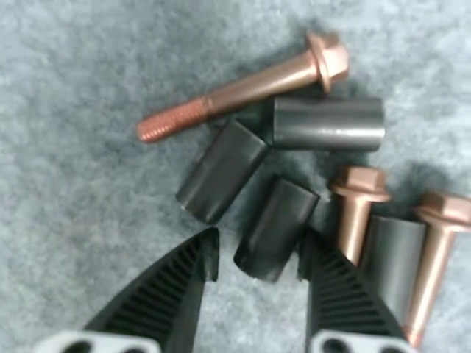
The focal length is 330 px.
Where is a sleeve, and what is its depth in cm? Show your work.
Pixel: (277, 229)
Opposite edges: (251, 276), (297, 185)
Apparent span = √((297 - 251)² + (276 - 185)²) = 102 px
Real span ≈ 3.3 cm
Distance from the camera = focal length × real span / apparent span = 330 × 3.3 / 102 = 10.7 cm
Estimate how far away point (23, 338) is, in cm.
13.1
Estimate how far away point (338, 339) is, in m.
0.07
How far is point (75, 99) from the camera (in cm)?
11.9
